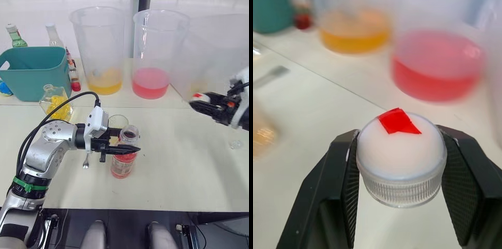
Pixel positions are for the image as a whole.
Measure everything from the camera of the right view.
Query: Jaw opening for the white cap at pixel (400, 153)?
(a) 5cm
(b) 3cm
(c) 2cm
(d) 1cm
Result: b
